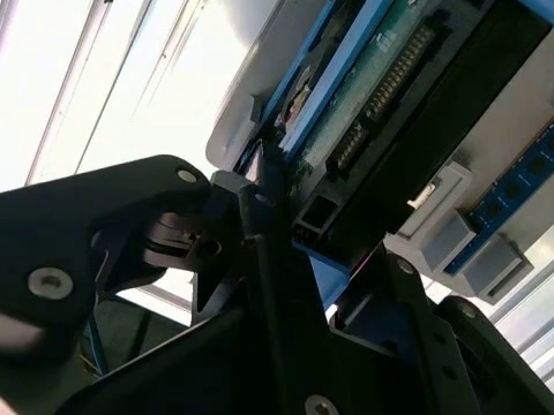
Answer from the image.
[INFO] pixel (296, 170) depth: 13 cm
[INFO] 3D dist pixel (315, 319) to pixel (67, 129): 23 cm
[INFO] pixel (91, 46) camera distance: 24 cm
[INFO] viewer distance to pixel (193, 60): 24 cm
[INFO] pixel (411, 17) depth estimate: 10 cm
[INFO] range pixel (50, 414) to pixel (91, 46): 22 cm
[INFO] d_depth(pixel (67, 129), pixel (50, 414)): 20 cm
